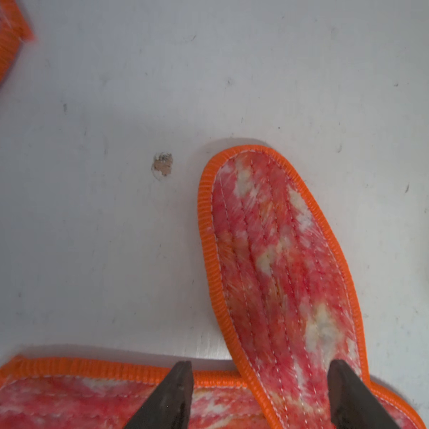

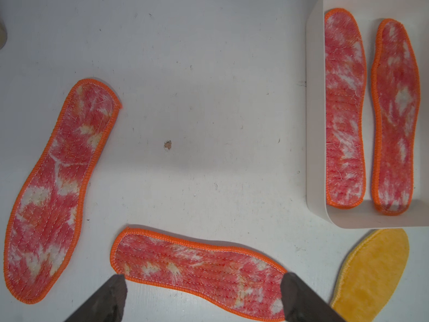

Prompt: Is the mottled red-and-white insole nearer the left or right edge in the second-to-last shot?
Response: Right.

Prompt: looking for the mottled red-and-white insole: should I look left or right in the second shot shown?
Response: Left.

